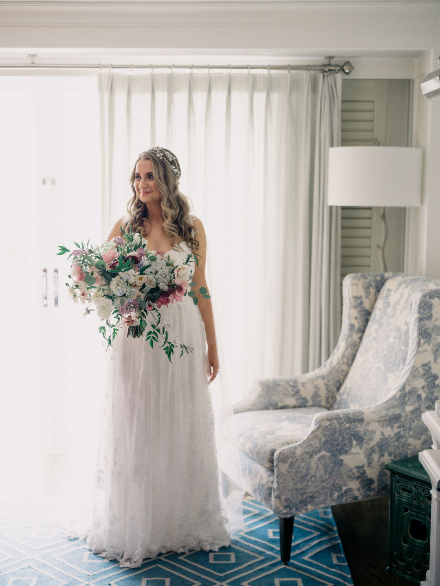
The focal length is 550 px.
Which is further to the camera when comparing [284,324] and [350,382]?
[284,324]

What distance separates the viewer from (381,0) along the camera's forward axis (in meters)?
3.08

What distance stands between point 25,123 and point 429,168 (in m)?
2.58

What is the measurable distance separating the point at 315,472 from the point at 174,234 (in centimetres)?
119

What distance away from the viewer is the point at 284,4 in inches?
122

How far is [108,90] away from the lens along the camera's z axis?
11.1 ft

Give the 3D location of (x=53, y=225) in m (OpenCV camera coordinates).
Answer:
(-1.11, -0.45, 3.70)

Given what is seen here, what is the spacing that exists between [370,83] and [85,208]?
2003 millimetres

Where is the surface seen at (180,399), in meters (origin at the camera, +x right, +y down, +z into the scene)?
(-0.17, 0.47, 2.42)

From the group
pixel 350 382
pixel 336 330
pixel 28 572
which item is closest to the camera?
pixel 28 572

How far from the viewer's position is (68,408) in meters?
3.75

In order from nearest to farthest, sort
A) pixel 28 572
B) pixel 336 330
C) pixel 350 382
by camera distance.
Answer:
pixel 28 572
pixel 350 382
pixel 336 330

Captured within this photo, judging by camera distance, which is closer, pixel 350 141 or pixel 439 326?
pixel 439 326

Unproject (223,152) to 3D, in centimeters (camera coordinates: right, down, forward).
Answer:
(2, -88, 346)

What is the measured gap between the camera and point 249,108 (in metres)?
3.42

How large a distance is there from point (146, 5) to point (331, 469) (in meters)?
2.64

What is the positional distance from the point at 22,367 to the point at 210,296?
76.3 inches

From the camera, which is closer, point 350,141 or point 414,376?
point 414,376

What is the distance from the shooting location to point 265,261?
138 inches

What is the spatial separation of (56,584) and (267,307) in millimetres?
1935

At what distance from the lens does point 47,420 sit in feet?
12.3

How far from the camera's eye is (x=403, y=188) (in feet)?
9.81

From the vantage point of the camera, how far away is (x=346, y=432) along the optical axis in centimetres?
237
